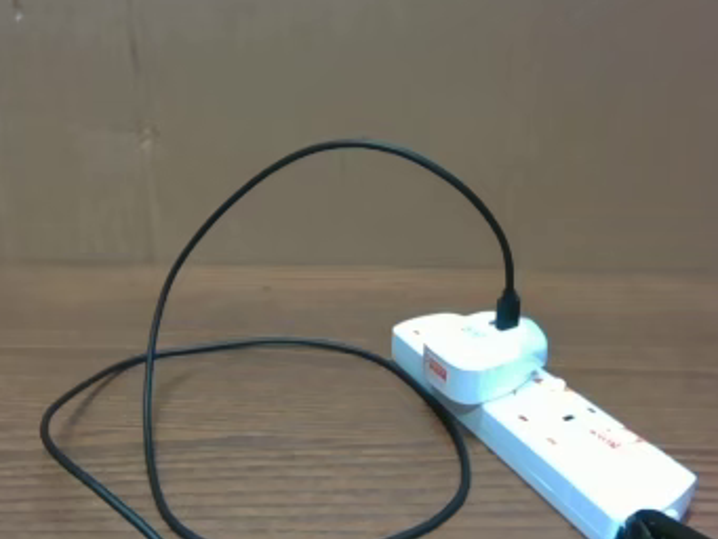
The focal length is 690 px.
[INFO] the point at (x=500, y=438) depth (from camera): 390 mm
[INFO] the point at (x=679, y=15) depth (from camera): 566 mm
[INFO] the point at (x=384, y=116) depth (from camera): 593 mm
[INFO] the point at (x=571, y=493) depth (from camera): 345 mm
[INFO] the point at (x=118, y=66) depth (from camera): 572 mm
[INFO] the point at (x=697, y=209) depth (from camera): 627 mm
